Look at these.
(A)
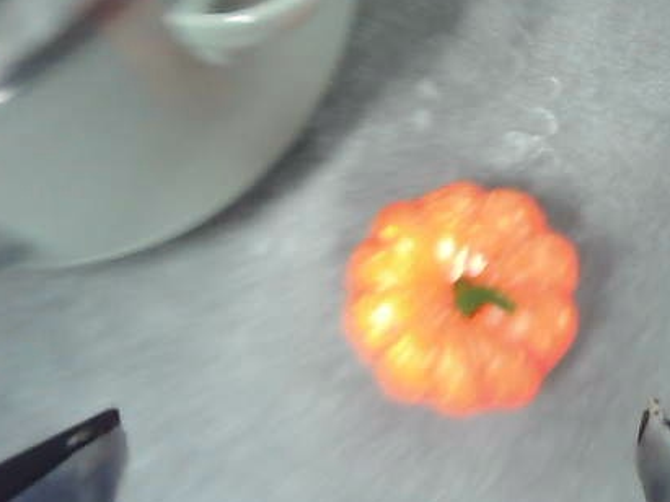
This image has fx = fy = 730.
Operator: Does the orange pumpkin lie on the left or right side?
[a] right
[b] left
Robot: [a] right
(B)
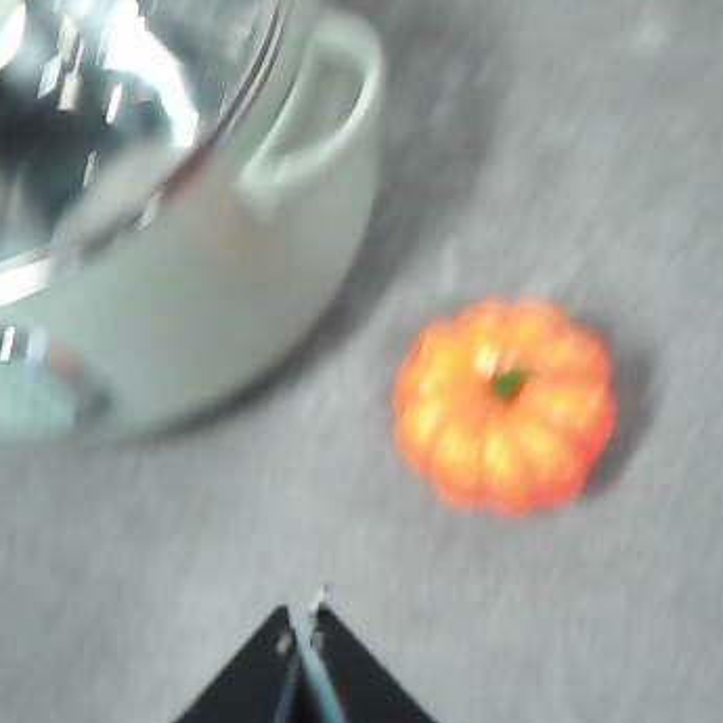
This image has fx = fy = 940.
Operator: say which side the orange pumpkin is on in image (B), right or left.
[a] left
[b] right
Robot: [b] right
